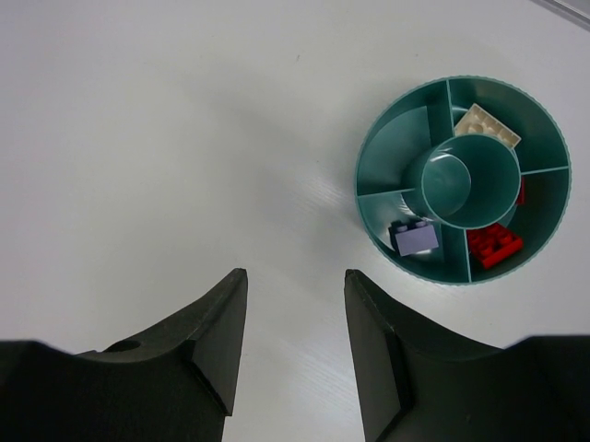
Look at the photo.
Q1. Seen from the camera, would moving rightward make the gripper's sideways miss of the red lego at (x=492, y=243) worse?
A) no B) yes
A1. A) no

Q2. To get the purple lego at (x=417, y=238) farther from the gripper, should someone slide it left or right in the camera image?
A) left B) right
A2. B) right

